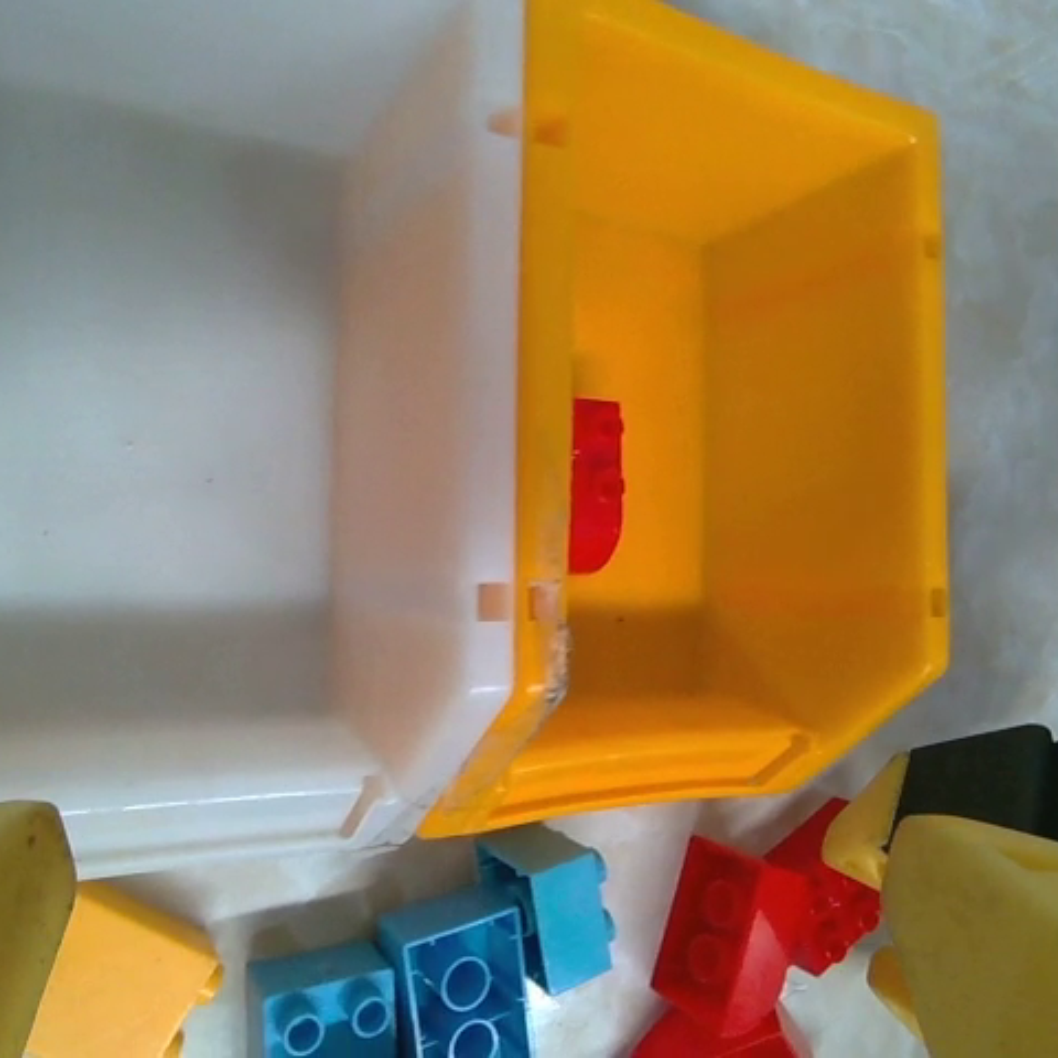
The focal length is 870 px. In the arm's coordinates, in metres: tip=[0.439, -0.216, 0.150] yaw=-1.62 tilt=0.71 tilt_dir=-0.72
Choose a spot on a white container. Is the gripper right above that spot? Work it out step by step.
White container: at (150, 318)
Spot straight below the gripper: (249, 731)
Error right in the picture: about -0.021 m
Error up in the picture: about 0.094 m
Picture right, in the arm's axes = (cos(yaw), sin(yaw)) = (cos(-1.62), sin(-1.62)) = (-0.049, -0.999)
Picture up, in the arm's axes = (-sin(yaw), cos(yaw)) = (0.999, -0.049)
Move = error right * picture right + error up * picture up = -0.021 * (-0.049, -0.999) + 0.094 * (0.999, -0.049) = (0.095, 0.016) m
Goal = tip + move = (0.439, -0.216) + (0.095, 0.016) = (0.534, -0.200) m
Length of the move = sqrt(0.095^2 + 0.016^2) = 0.096 m
Lined up (within 0.02 m)? 0.096 >= 0.02, so no
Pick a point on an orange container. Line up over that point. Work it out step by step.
Orange container: at (735, 214)
Spot straight below the gripper: (249, 731)
Error right in the picture: about 0.137 m
Error up in the picture: about 0.143 m
Picture right, in the arm's axes = (cos(yaw), sin(yaw)) = (cos(-1.62), sin(-1.62)) = (-0.049, -0.999)
Picture up, in the arm's axes = (-sin(yaw), cos(yaw)) = (0.999, -0.049)
Move = error right * picture right + error up * picture up = 0.137 * (-0.049, -0.999) + 0.143 * (0.999, -0.049) = (0.136, -0.144) m
Goal = tip + move = (0.439, -0.216) + (0.136, -0.144) = (0.575, -0.360) m
Length of the move = sqrt(0.136^2 + (-0.144)^2) = 0.198 m
Lined up before moving (within 0.02 m)? 0.198 >= 0.02, so no
